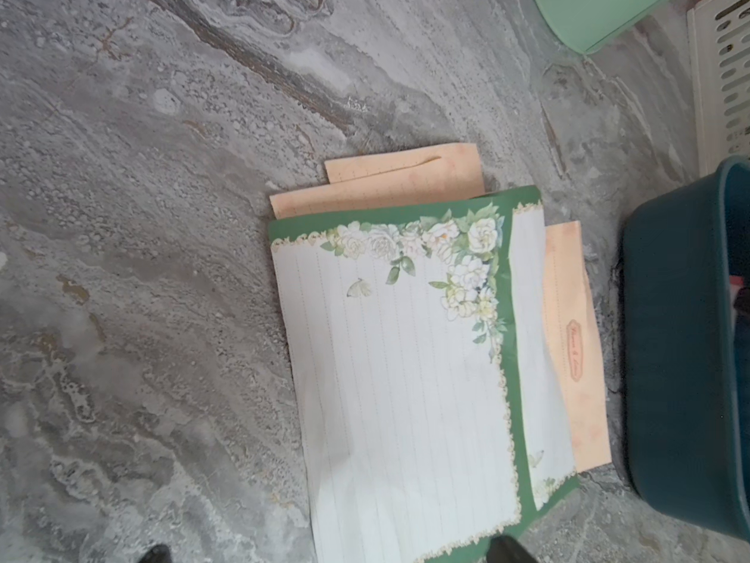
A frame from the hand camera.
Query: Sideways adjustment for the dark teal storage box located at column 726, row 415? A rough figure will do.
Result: Right: 23 cm.
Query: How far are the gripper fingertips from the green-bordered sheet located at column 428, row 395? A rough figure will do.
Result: 11 cm.
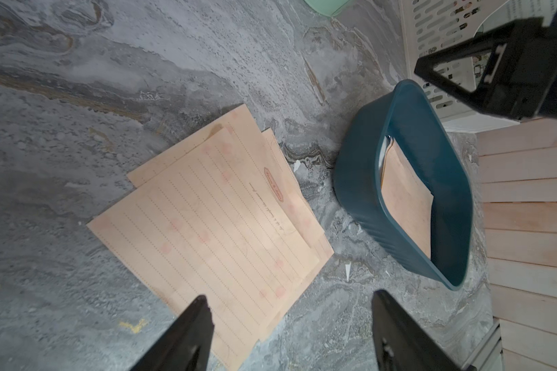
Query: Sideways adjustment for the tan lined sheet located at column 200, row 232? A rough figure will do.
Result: Left: 7 cm.
